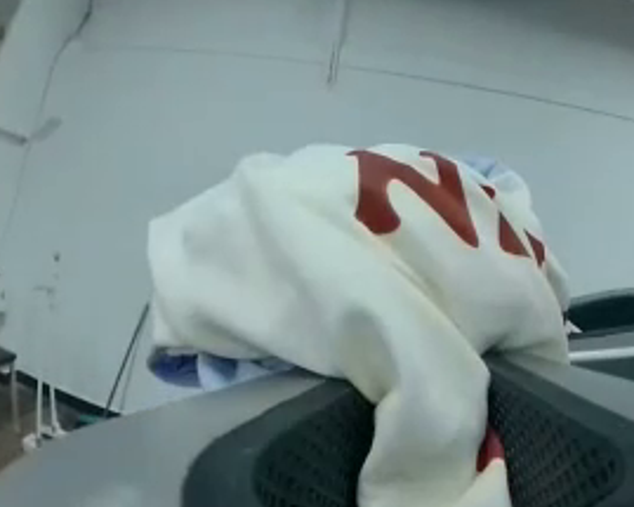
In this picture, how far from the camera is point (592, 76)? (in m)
1.540 m
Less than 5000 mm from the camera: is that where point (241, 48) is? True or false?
True
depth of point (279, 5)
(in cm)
180.5 cm
